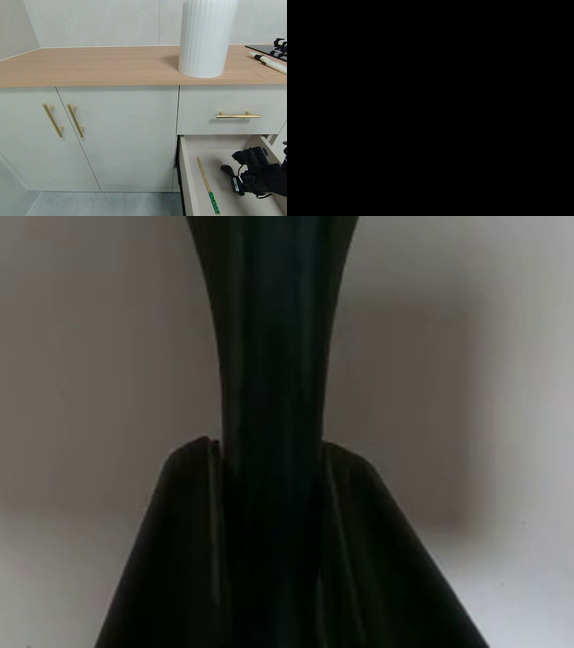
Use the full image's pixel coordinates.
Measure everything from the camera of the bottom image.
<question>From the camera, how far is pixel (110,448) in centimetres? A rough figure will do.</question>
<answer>Approx. 15 cm</answer>
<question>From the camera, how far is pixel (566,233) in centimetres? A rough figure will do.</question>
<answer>Approx. 15 cm</answer>
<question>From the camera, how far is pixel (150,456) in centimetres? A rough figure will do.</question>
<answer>Approx. 15 cm</answer>
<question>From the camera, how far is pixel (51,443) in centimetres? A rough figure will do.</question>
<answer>Approx. 15 cm</answer>
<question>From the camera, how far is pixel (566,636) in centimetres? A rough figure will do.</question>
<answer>Approx. 17 cm</answer>
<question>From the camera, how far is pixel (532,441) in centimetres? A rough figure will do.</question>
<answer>Approx. 16 cm</answer>
